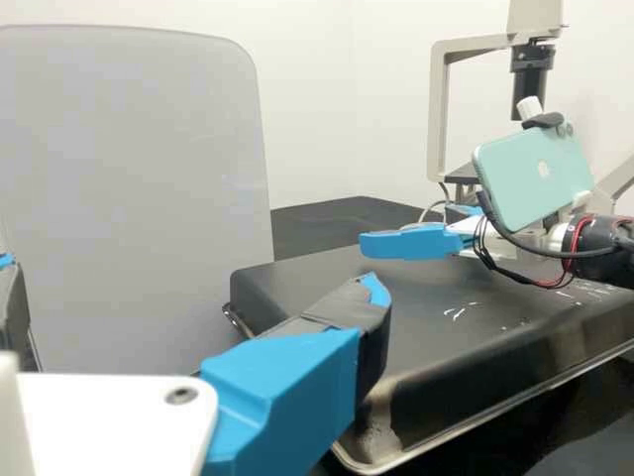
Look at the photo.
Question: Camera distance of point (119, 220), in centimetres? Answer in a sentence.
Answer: Point (119, 220) is at a depth of 44.0 centimetres.

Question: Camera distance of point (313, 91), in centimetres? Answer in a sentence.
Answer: Point (313, 91) is at a depth of 140.8 centimetres.

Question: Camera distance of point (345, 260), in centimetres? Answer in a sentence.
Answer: Point (345, 260) is at a depth of 53.8 centimetres.

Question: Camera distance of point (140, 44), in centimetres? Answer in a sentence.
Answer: Point (140, 44) is at a depth of 42.2 centimetres.

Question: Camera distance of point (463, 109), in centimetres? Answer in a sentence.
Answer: Point (463, 109) is at a depth of 118.8 centimetres.

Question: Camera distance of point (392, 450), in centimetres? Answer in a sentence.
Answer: Point (392, 450) is at a depth of 29.2 centimetres.

